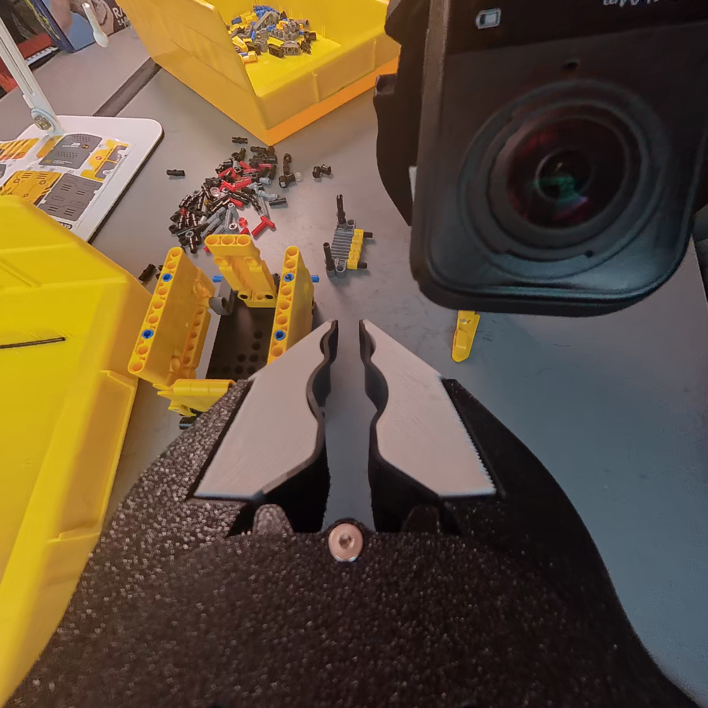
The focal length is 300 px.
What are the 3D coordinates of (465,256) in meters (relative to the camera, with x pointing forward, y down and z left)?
(0.054, -0.018, -0.020)

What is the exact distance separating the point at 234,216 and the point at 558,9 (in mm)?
275

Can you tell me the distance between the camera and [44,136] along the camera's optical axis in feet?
1.06

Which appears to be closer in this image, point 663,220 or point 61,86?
point 663,220

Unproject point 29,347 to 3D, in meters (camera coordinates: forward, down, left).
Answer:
(0.222, -0.005, 0.242)

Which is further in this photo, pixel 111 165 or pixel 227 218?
pixel 111 165

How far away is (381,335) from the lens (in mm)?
120

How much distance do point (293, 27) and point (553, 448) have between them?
0.55 meters

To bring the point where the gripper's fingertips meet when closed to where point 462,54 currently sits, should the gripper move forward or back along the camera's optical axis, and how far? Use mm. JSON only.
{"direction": "back", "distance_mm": 103}

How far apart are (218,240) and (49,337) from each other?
0.18m

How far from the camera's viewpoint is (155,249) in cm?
25.9

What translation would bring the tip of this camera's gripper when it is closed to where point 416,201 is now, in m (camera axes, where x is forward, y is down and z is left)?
(-0.093, -0.016, -0.012)

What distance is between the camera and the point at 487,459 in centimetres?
7.1

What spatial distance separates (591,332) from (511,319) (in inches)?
2.08

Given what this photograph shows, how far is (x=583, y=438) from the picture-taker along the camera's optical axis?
0.18 meters

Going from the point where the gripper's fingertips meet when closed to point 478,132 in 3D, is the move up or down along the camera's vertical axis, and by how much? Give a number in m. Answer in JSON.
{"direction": "up", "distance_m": 0.022}

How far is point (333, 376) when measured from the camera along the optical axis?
8.00 inches

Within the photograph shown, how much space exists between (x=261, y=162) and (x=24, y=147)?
10.38 inches

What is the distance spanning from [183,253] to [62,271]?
7.9 centimetres

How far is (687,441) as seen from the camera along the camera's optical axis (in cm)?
17.3

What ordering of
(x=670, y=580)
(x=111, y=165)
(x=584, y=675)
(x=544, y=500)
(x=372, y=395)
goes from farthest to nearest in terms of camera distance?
(x=111, y=165)
(x=670, y=580)
(x=372, y=395)
(x=544, y=500)
(x=584, y=675)

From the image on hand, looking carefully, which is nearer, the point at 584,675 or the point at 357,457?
the point at 584,675

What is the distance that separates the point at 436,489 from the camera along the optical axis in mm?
65

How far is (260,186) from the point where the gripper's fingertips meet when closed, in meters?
0.21

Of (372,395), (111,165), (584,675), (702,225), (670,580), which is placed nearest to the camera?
(584,675)

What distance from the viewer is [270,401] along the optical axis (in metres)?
0.09

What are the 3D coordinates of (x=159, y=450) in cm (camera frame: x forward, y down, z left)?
(18.9, 6.1, 12.4)
